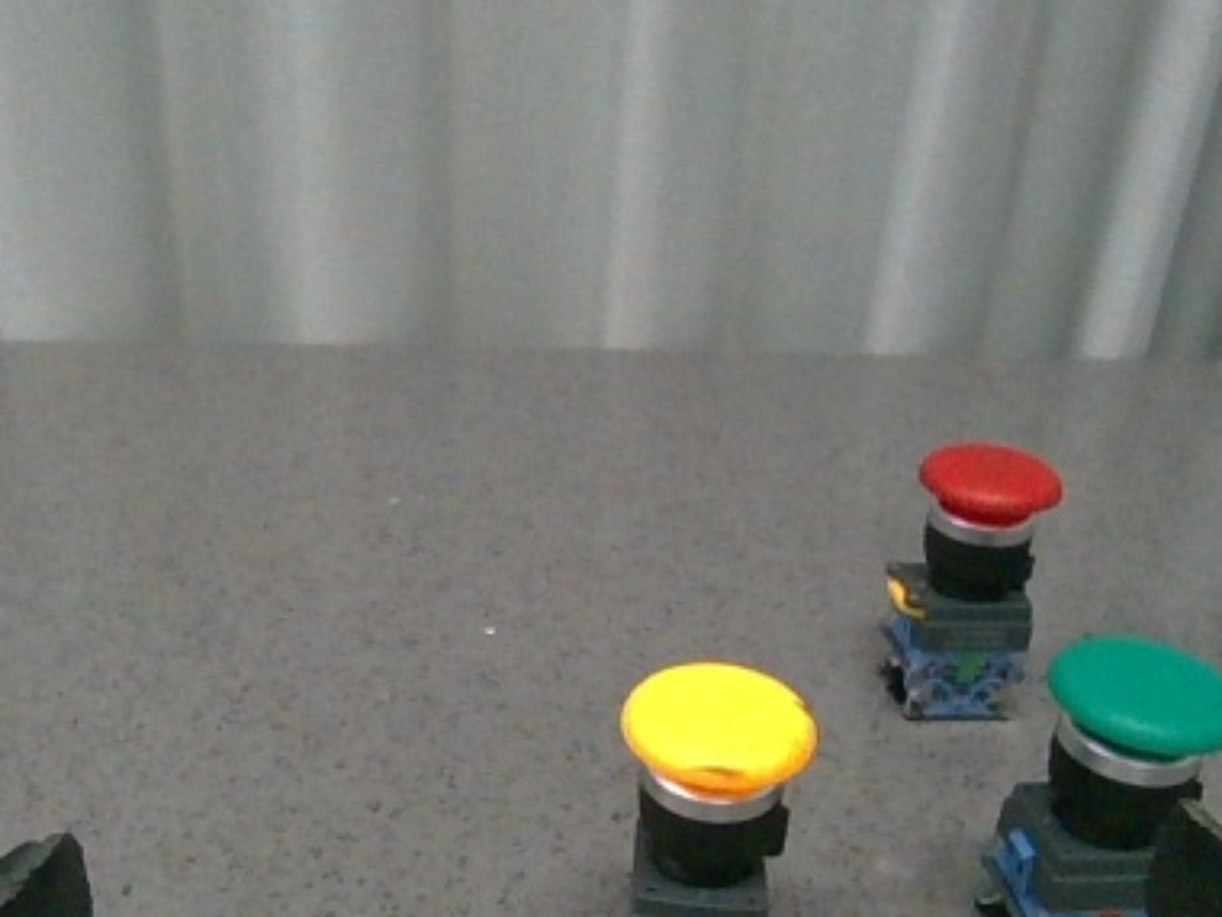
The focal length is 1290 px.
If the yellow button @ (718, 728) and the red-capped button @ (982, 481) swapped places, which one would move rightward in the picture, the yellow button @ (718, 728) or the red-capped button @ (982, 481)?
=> the yellow button
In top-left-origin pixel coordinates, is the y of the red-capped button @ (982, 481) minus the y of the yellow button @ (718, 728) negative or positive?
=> negative
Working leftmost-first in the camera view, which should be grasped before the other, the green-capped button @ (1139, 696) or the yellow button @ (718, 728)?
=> the yellow button
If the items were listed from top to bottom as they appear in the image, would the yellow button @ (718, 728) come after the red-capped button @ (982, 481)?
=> yes
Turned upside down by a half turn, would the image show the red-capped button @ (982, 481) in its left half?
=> yes
